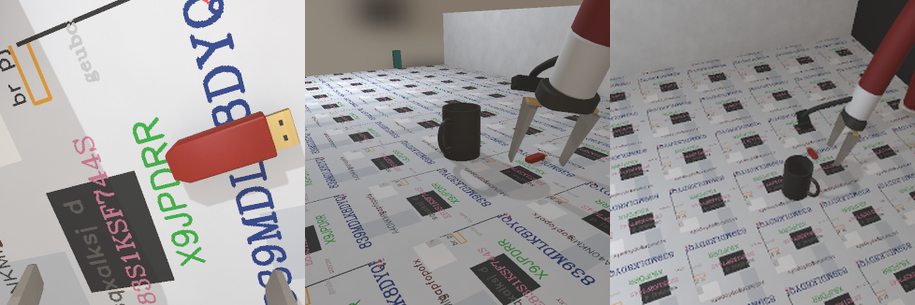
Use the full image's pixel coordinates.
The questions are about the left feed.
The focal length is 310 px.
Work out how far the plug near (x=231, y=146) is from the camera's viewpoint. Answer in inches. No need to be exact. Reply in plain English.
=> Around 5 inches.
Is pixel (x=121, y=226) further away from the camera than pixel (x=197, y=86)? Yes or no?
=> yes
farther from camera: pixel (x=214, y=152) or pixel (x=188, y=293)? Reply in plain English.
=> Farther: pixel (x=188, y=293)
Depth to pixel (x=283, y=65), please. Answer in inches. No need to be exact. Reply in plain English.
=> Depth: 5 inches.
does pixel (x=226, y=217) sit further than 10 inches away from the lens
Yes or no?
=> no
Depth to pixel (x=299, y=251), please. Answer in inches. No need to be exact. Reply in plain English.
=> 5 inches from the camera.
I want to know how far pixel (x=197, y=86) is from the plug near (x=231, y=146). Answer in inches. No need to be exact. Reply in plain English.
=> Estimated: 1 inch.
